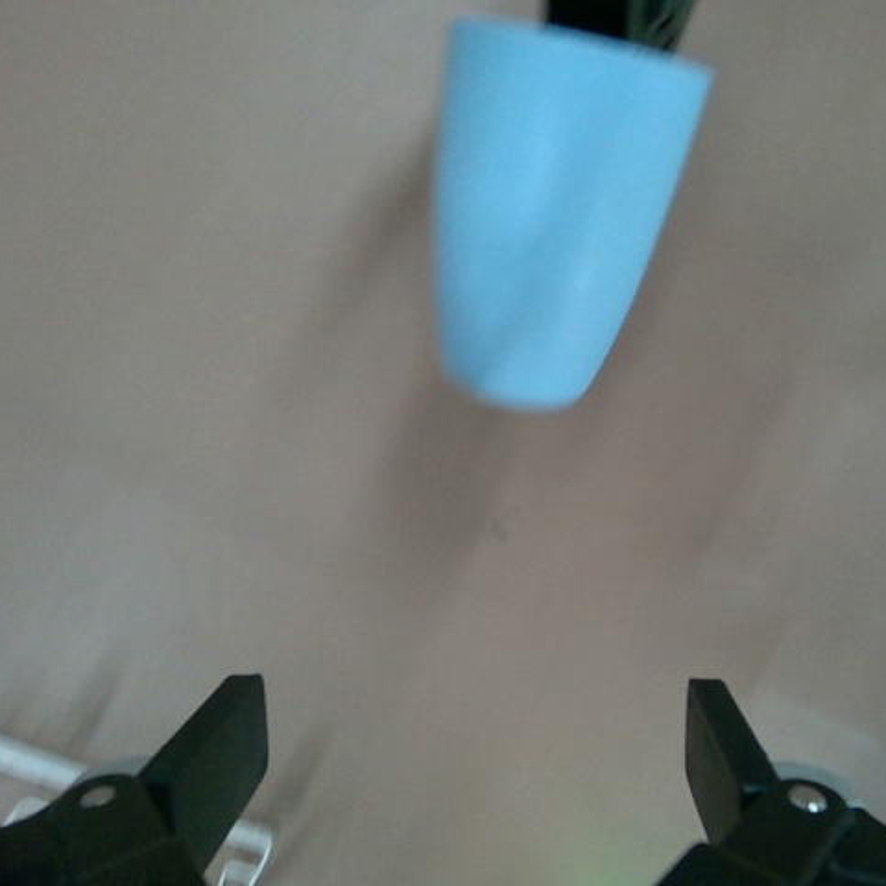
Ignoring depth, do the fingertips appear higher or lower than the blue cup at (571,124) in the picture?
lower
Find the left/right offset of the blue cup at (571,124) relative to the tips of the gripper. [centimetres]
right 2.4
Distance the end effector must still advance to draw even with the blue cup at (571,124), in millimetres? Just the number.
37
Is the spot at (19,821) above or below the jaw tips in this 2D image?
below
